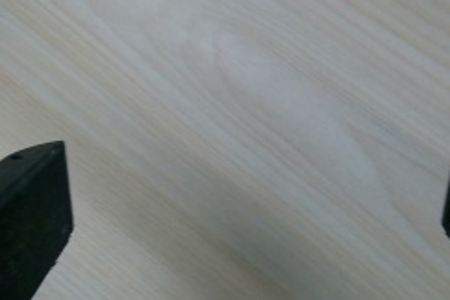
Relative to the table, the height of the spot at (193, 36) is 0 in.
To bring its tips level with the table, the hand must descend 2 in.
